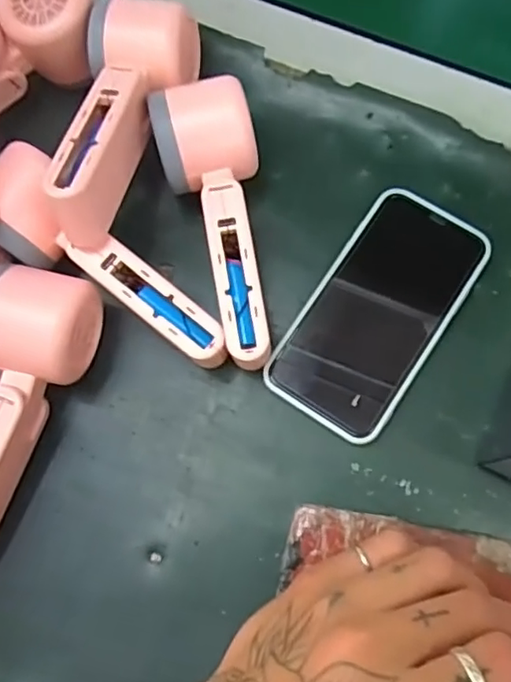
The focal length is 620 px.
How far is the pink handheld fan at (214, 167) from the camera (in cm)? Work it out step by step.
Edge pixels: (192, 83), (261, 368)
Actual size ≈ 16.6 cm
Apparent size = √((261 − 192)² + (368 − 83)²) = 293 px
Depth = focal length × actual size ÷ apparent size = 620 × 16.6 ÷ 293 = 35.1 cm
